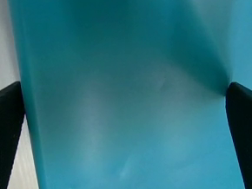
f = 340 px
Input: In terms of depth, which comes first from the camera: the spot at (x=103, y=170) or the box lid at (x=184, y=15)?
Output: The box lid at (x=184, y=15).
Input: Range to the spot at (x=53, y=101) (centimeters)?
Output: 12.8 cm.
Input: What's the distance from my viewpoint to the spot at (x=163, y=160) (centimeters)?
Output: 16.6 cm.
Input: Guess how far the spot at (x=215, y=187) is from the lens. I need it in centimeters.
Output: 19.5 cm.
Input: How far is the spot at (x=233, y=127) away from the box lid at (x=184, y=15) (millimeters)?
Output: 55 mm.
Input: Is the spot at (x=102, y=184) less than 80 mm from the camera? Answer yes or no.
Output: No.
